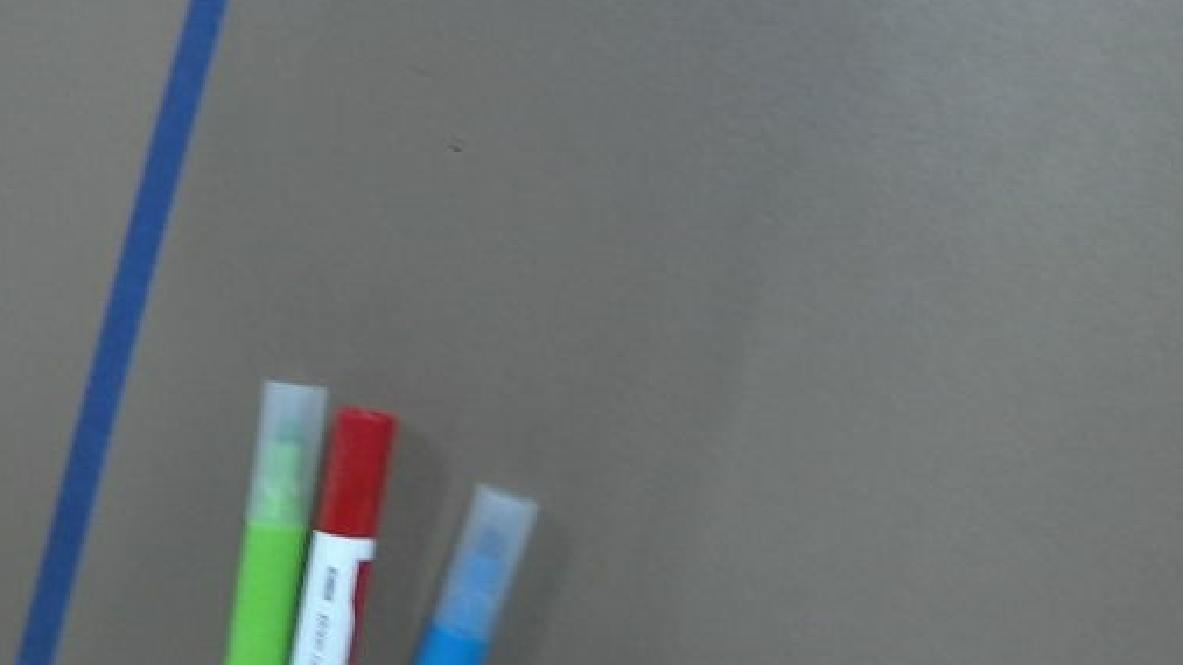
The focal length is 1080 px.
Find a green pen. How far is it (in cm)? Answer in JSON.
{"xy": [278, 507], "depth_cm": 26.9}
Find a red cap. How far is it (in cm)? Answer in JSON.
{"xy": [362, 432], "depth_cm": 26.4}
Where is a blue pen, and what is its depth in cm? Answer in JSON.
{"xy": [495, 530], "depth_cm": 26.2}
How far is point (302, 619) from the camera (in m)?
0.27
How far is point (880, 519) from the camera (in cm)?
26.0
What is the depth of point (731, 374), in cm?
26.5
